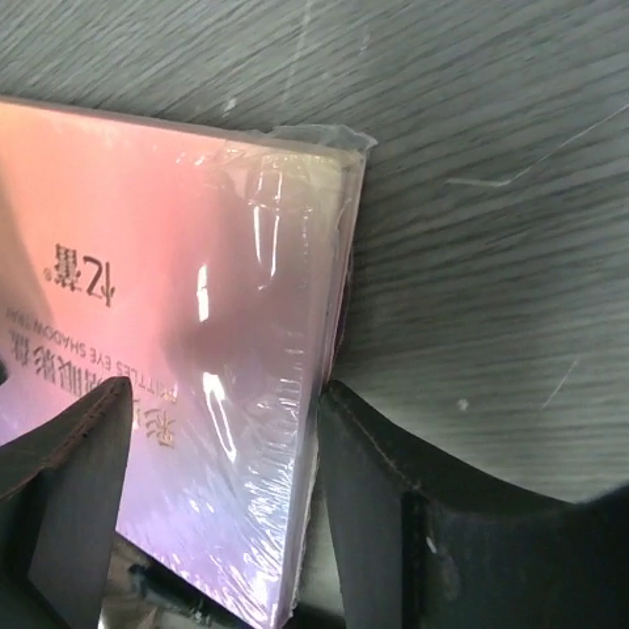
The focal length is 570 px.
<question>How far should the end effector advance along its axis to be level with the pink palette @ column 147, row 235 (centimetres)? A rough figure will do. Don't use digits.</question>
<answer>Four centimetres</answer>
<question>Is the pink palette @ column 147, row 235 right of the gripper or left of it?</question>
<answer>Left</answer>
